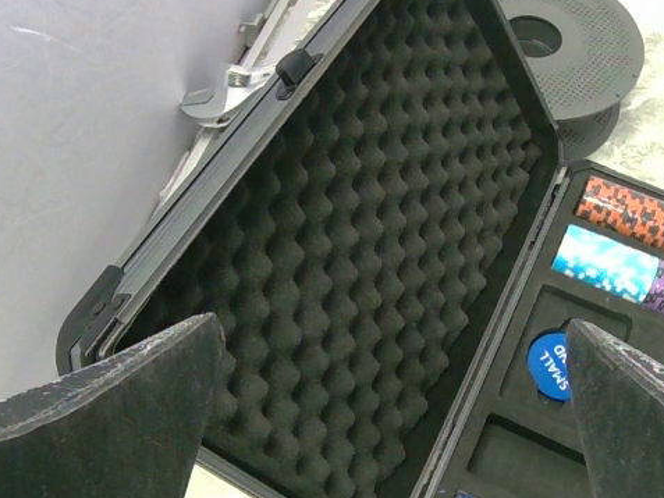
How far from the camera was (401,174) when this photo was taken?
37.0 cm

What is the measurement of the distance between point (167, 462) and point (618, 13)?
1.822 ft

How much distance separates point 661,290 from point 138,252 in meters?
0.329

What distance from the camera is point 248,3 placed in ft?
2.166

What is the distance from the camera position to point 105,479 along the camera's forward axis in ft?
0.329

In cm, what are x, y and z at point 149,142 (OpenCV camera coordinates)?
(-15.5, -9.2, 54.7)

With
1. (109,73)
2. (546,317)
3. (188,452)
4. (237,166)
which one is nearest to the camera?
(188,452)

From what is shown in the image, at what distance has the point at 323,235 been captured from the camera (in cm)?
32.7

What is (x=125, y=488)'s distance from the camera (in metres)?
0.107

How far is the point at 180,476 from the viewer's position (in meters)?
0.129

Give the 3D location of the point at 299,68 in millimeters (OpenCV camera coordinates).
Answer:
(-14, -84, 287)

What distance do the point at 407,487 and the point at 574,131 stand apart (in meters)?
0.345

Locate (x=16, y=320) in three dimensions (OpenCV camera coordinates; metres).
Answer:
(-0.217, 0.050, 0.448)

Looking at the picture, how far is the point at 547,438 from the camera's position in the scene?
0.361 metres

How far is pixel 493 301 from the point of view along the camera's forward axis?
0.404 meters

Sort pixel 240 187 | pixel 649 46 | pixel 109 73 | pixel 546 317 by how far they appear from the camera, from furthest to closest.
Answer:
pixel 649 46 > pixel 109 73 > pixel 546 317 > pixel 240 187

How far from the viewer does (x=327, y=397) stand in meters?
0.331

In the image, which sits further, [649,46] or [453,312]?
[649,46]

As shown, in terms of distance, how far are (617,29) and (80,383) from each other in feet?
1.796

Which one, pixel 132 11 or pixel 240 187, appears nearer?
pixel 240 187

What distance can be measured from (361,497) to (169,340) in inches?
10.04

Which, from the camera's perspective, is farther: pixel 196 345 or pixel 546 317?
pixel 546 317

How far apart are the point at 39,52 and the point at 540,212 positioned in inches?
13.88
